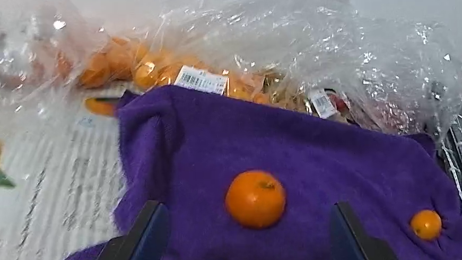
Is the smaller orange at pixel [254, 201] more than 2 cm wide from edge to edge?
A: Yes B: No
A: Yes
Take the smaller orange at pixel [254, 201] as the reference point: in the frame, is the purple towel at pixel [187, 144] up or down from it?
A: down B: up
B: up
